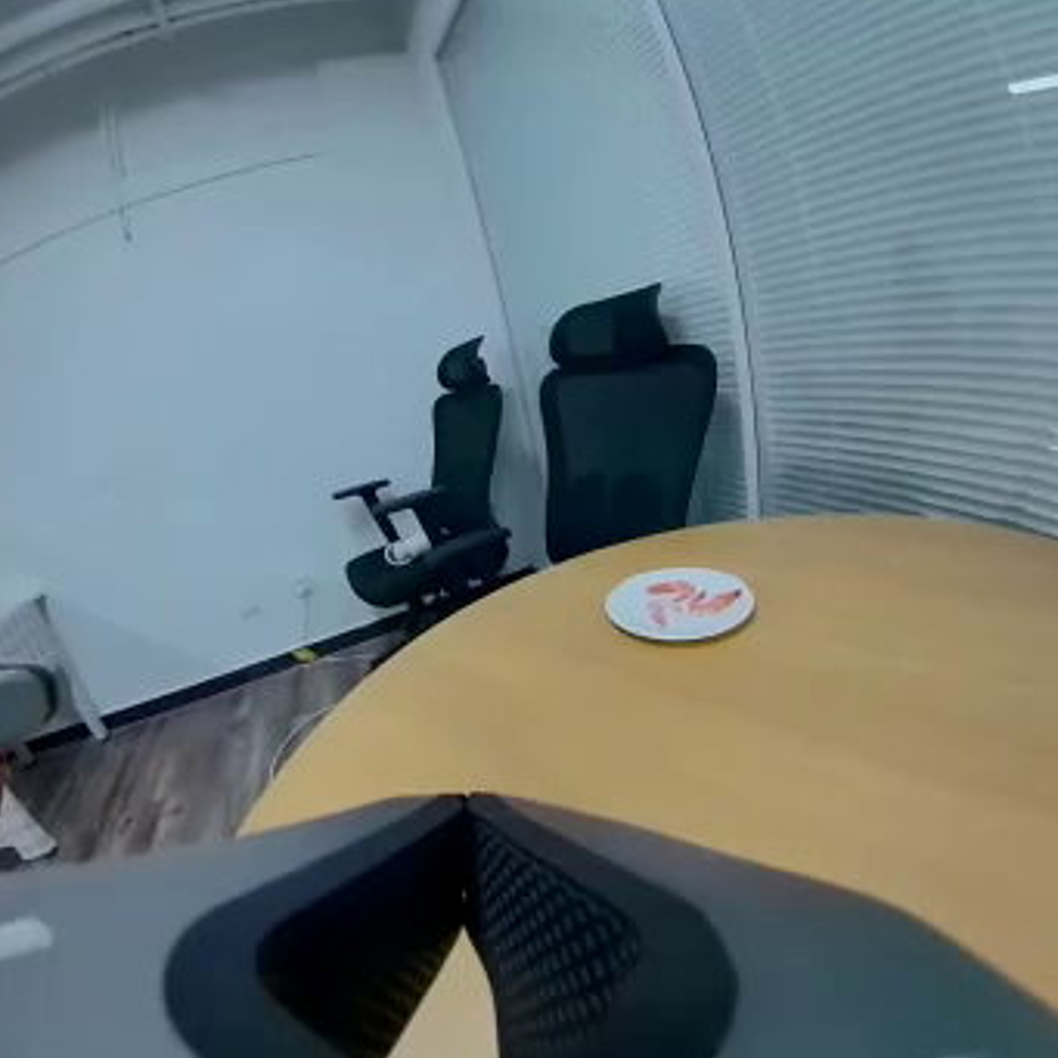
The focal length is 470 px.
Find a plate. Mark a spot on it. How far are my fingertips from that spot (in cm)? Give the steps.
Where the fingertips would meet: pixel (440, 781), depth ~ 10.7 cm
Plate: pixel (681, 606), depth ~ 46.5 cm
Ahead = object depth - fingertip depth = 46.5 - 10.7 = 35.8 cm
Right of the fingertips ~ 22.8 cm
Down from the fingertips ~ -0.6 cm
Straight-line distance = sqrt(ahead**2 + right**2 + down**2) = sqrt(35.8**2 + 22.8**2 + (-0.6)**2) = 42.4 cm
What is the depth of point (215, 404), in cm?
166.3
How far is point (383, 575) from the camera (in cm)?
163.9
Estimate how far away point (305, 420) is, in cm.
177.8
